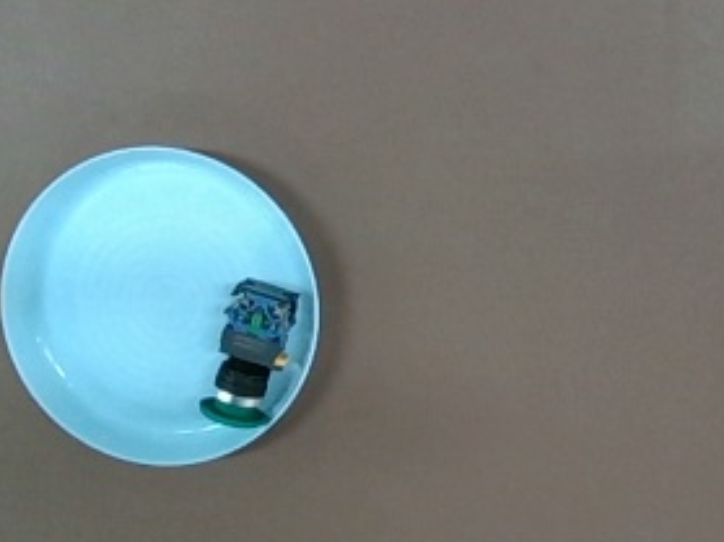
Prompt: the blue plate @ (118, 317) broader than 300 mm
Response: Nope.

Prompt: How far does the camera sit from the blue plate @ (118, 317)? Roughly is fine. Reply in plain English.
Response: Around 589 mm.

